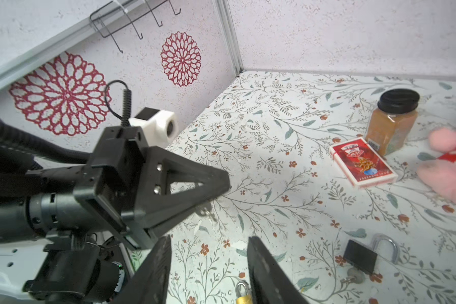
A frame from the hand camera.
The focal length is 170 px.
Operator: Which side of the black padlock at (360,256), right or left as the camera sees it, would you poke so that it slides closer to the brass padlock at (242,296)?
1. left
2. right
Robot: 2
Operator: Would a person facing the camera see the brass padlock at (242,296) to the right of the black padlock at (360,256)?
1. no
2. yes
Robot: 2
